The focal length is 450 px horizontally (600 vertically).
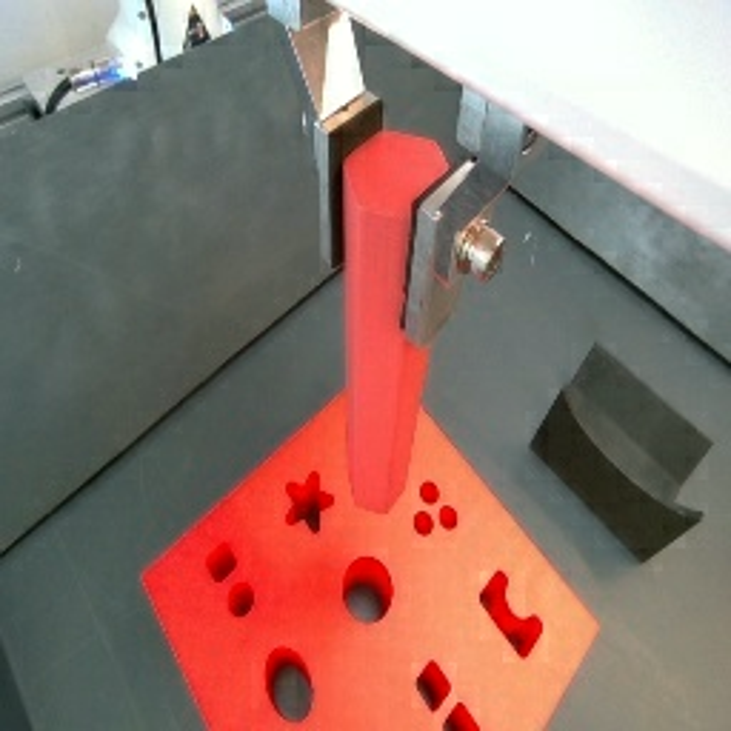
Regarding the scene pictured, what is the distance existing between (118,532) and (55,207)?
0.203 meters

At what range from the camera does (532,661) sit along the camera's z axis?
29.6 cm

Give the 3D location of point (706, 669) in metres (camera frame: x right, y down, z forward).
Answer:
(0.272, 0.175, 0.345)

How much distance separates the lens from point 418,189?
0.417 ft

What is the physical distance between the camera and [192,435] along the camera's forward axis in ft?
1.354

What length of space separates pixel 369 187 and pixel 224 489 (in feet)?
1.023

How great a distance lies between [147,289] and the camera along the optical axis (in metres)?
0.396

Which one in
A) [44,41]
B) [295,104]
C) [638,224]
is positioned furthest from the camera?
[44,41]

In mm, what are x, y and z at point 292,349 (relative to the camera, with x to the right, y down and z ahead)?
(-66, -15, 464)

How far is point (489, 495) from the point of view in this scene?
349 mm

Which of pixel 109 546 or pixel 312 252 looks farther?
pixel 312 252

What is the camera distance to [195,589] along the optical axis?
30.4 centimetres

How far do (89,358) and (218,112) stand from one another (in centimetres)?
20.4

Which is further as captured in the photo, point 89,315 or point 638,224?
point 638,224

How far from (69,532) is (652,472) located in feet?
1.693

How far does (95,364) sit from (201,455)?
4.14 inches

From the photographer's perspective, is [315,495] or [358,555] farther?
[315,495]

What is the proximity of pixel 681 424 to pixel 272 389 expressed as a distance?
15.04 inches

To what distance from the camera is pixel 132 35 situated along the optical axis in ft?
1.780

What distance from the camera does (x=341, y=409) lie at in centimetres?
37.7

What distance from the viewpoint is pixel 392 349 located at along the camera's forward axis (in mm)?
155

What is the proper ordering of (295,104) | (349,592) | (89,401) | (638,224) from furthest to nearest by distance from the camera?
(638,224) > (295,104) > (89,401) > (349,592)

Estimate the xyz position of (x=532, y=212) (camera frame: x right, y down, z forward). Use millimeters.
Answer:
(231, -154, 587)
